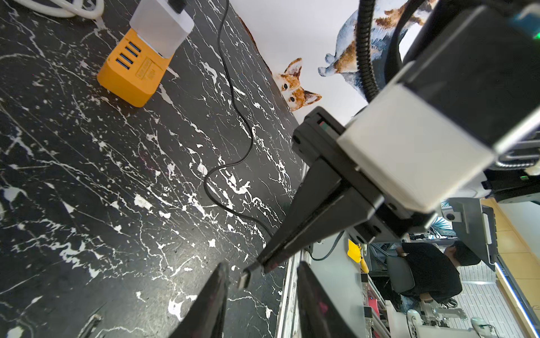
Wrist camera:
Prompt: if the hand moves 400 mm straight ahead, does it still fall short of the orange power strip at (x=131, y=73)
Write 1 for yes and 0 for no.
Response: 0

Prompt: my fingertips and the white adapter at (x=162, y=26), less than 100 mm apart? Write 1 for yes and 0 for no.
Response: 0

Prompt: distance left right from fingers to the orange power strip at (x=131, y=73)? (Unit: mm) Use signs: + is right.
Response: -144

